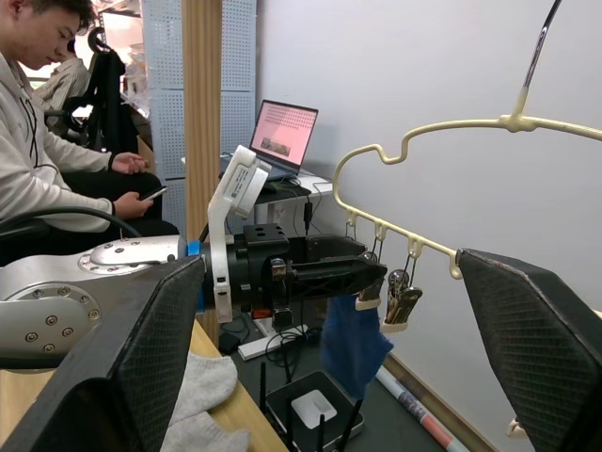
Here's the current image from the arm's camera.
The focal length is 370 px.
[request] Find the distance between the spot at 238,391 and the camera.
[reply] 45.6 cm
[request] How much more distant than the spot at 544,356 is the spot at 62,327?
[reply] 14.3 cm
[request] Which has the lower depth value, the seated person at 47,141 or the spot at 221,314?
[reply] the spot at 221,314
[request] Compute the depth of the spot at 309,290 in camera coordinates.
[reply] 26.0 cm
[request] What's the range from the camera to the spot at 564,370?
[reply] 6.4 cm
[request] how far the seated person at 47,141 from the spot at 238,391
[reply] 96.0 cm
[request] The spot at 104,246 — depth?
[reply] 24.5 cm
